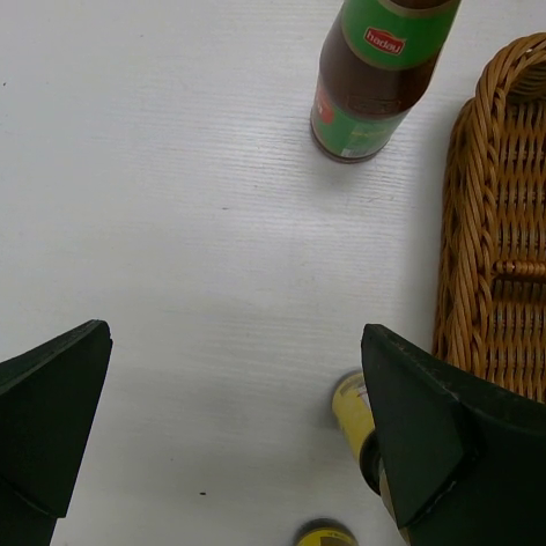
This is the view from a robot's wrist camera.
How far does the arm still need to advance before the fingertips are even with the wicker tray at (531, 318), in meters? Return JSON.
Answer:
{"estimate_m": 0.084}
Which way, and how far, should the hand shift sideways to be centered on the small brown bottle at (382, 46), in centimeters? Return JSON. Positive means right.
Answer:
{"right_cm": 5.3}
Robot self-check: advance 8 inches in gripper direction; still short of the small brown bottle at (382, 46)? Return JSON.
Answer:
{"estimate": false}
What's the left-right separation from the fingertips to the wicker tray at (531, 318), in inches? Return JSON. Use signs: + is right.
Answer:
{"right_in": 7.3}
